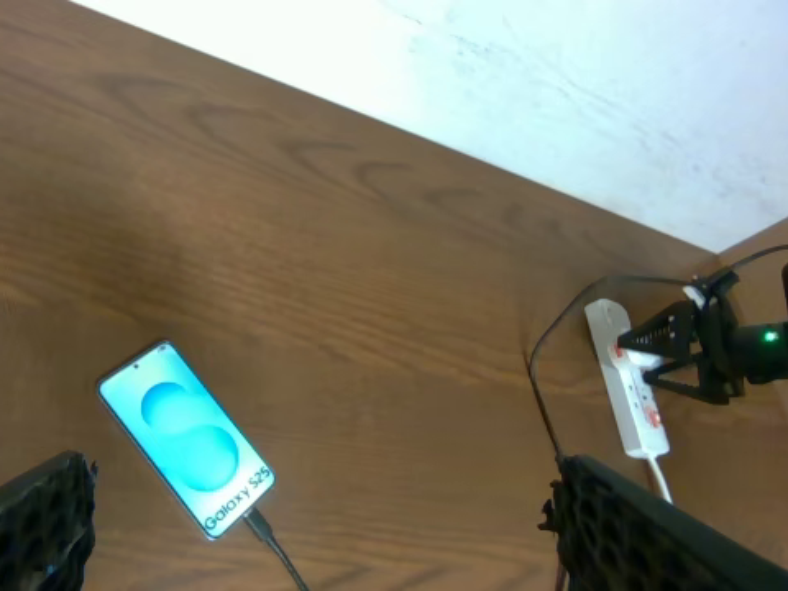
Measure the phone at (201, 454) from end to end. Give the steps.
Actual size ~ 14.4 cm
Opposite edges: (130, 362), (245, 511)
Apparent size = sqrt((245 - 130)**2 + (511 - 362)**2) = 188 px
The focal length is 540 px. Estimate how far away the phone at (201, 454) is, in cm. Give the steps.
Distance = focal length * actual size / apparent size = 540 * 14.4 / 188 = 41.4 cm
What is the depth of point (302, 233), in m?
0.56
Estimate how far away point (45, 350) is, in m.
0.40
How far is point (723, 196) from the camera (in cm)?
85.8
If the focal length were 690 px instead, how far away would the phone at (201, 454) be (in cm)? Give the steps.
Distance = focal length * actual size / apparent size = 690 * 14.4 / 188 = 52.9 cm
